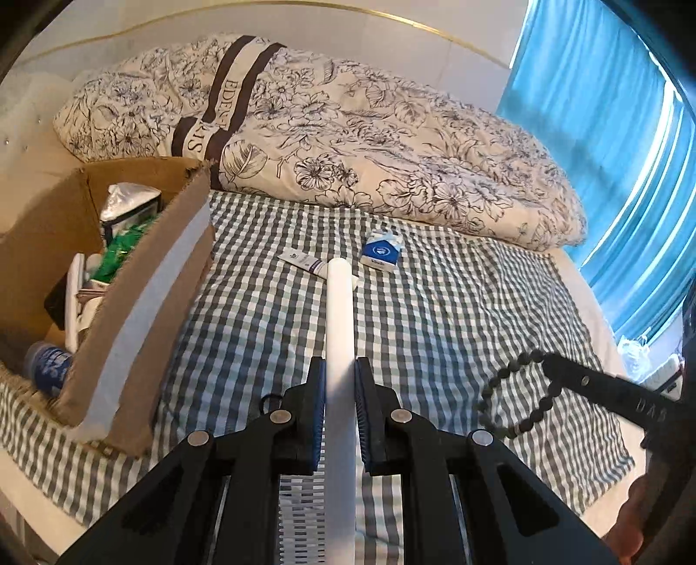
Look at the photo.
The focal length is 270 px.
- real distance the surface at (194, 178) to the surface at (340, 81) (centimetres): 62.8
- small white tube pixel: (299, 262)
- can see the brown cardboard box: True
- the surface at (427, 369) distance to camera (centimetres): 28.8
